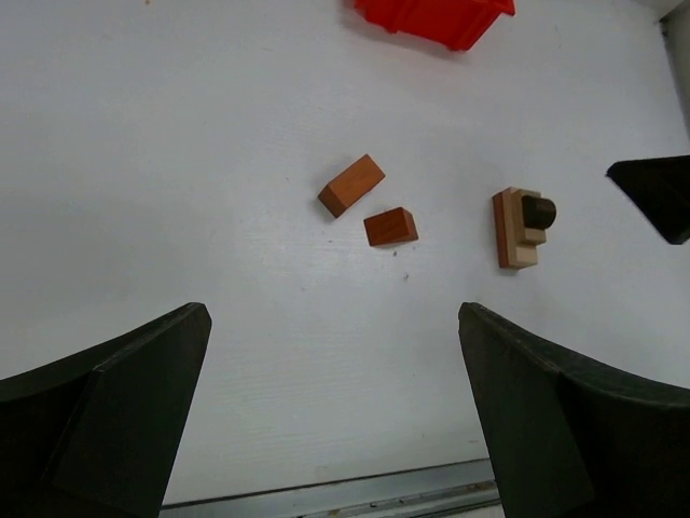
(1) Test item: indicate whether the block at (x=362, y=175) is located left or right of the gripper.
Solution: Right
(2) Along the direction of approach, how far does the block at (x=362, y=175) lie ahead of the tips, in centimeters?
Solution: 24.2 cm
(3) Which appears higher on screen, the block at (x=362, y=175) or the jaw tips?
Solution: The block at (x=362, y=175)
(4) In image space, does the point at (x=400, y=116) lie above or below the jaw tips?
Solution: Above
